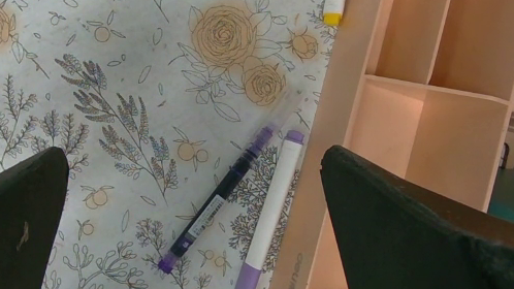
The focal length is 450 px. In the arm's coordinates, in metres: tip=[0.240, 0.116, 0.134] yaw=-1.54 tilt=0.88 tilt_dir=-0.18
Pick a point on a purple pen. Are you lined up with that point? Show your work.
Purple pen: at (193, 230)
Going straight down, the gripper lands at: (145, 125)
Error right in the picture ~ 0.029 m
Error up in the picture ~ -0.066 m
Picture right, in the arm's axes = (cos(yaw), sin(yaw)) = (cos(-1.54), sin(-1.54)) = (0.031, -1.000)
Picture up, in the arm's axes = (-sin(yaw), cos(yaw)) = (1.000, 0.031)
Move = error right * picture right + error up * picture up = 0.029 * (0.031, -1.000) + (-0.066) * (1.000, 0.031) = (-0.065, -0.031) m
New position = tip + move = (0.240, 0.116) + (-0.065, -0.031) = (0.175, 0.085) m
Distance to move = sqrt((-0.065)**2 + (-0.031)**2) = 0.072 m
Lined up (within 0.02 m)? 0.072 >= 0.02, so no
